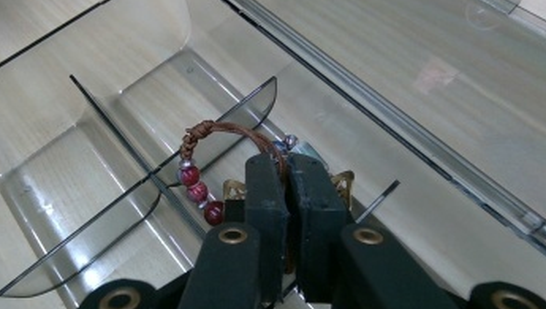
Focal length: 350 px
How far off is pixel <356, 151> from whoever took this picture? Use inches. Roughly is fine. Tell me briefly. Its depth is about 6 in.
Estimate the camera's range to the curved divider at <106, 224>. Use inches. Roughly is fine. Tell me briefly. 5 in or so.
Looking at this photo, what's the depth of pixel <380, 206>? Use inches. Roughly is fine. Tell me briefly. Its depth is about 5 in.
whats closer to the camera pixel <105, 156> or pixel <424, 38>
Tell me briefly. Looks like pixel <105, 156>.
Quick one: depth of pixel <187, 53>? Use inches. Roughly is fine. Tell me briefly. 7 in or so.
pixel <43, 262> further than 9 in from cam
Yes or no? No.
